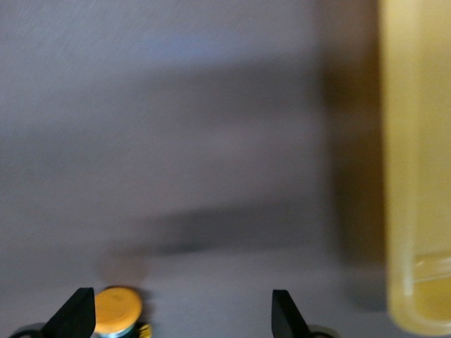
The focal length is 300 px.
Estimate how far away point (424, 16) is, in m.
0.152
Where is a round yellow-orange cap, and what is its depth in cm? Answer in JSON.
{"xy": [119, 304], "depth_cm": 21.7}
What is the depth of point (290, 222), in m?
0.205
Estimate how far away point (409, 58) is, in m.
0.134
